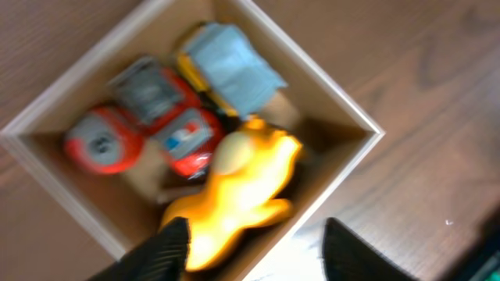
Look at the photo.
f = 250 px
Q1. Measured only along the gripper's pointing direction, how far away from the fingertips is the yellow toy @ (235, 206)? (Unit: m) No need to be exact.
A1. About 0.08 meters.

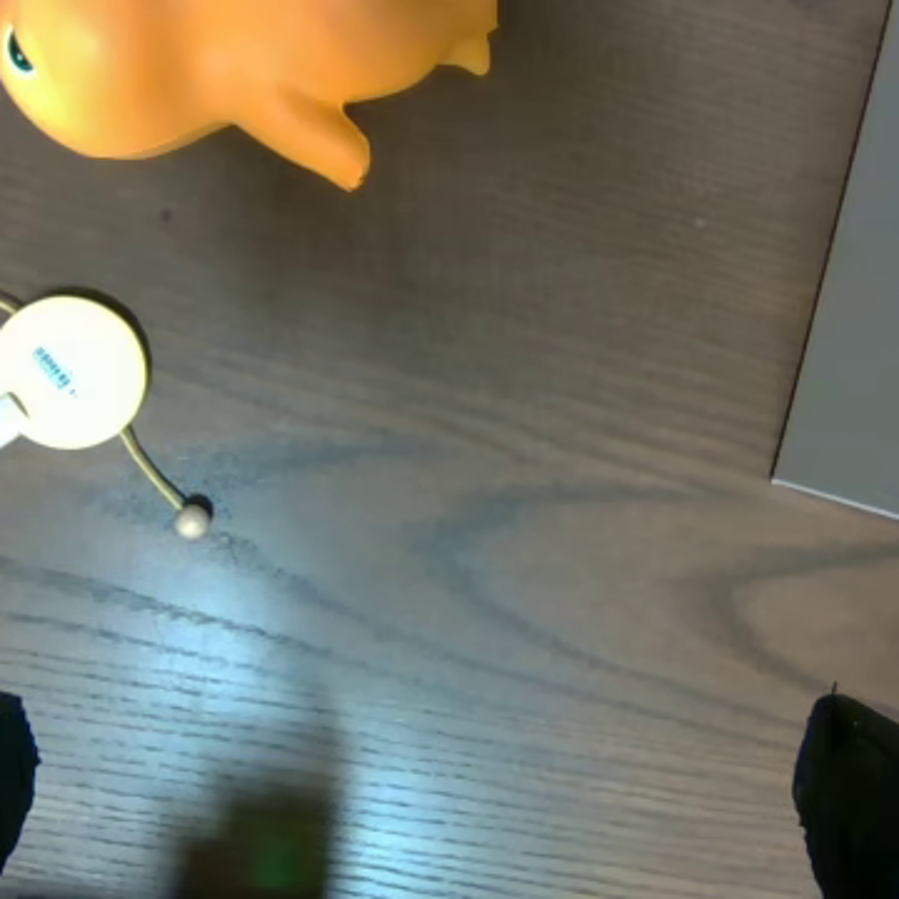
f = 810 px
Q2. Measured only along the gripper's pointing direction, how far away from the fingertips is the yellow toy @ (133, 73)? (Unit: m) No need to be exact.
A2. About 0.16 meters.

